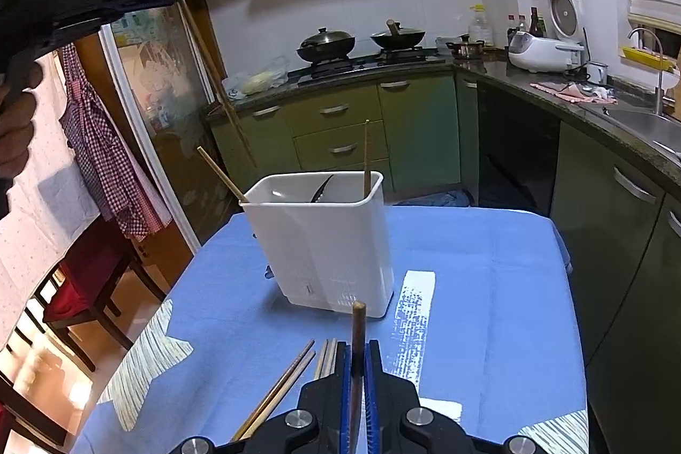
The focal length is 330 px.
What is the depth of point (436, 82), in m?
1.401
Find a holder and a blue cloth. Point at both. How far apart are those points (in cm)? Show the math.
Holder: at (323, 249), depth: about 32.6 cm
Blue cloth: at (489, 297), depth: about 37.1 cm
Offset across the image: about 20.0 cm
Depth offset = 37.1 - 32.6 = 4.5 cm
Total distance = sqrt(offset across the image^2 + depth offset^2) = sqrt(20.0^2 + 4.5^2) = 20.5 cm
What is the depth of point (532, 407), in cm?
26.0
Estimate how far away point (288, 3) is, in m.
1.472
